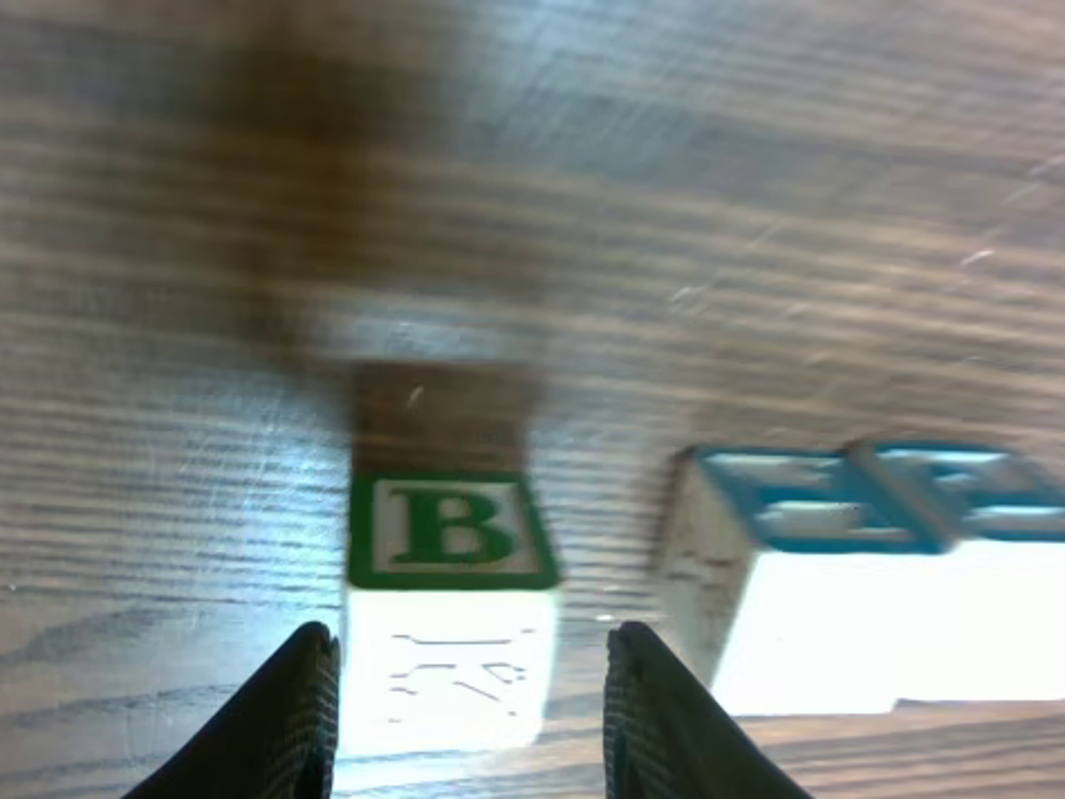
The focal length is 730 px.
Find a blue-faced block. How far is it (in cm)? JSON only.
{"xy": [1050, 568], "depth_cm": 10.3}
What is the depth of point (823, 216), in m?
0.108
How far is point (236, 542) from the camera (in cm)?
12.3
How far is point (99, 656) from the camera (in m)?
0.131
